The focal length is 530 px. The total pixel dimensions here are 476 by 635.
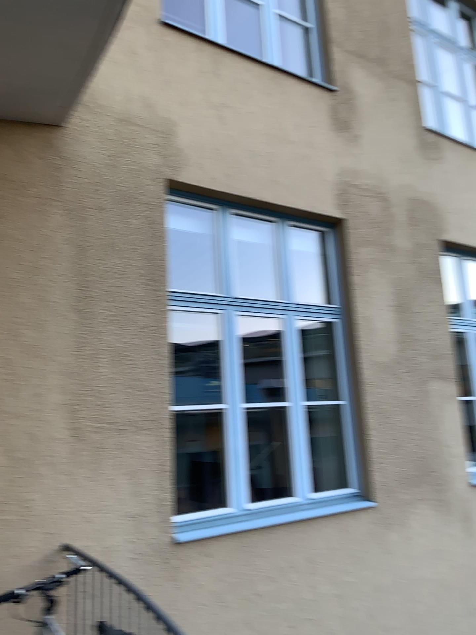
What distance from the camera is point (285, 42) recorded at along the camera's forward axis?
480cm

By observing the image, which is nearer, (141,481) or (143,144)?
(141,481)

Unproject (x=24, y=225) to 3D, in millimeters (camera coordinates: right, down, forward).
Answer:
(-1296, -519, 3225)

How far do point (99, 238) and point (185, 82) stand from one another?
1.54 meters

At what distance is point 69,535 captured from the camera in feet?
9.86

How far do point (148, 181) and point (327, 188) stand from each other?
1753 mm

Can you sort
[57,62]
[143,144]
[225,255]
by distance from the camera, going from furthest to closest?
[225,255]
[143,144]
[57,62]

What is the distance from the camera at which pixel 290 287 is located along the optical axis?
14.7 feet

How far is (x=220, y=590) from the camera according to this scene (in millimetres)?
3434

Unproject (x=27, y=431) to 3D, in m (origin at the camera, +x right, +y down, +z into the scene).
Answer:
(-1.19, 0.69, 3.00)

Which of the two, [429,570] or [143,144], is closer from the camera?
[143,144]

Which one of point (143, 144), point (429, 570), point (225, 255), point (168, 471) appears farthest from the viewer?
point (429, 570)

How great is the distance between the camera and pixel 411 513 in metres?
4.50

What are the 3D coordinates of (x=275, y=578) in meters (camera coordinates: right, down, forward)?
(0.27, 1.85, 3.66)

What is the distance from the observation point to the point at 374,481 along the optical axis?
14.4ft

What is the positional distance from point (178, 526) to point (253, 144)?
2.98m

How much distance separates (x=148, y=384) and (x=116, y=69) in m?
2.26

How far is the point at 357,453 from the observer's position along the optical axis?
174 inches

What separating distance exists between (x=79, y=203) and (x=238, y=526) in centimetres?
242

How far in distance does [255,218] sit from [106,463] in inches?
89.8

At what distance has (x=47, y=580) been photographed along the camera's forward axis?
2439 millimetres

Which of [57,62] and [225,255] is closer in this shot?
[57,62]

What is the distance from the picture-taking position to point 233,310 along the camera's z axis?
4109mm
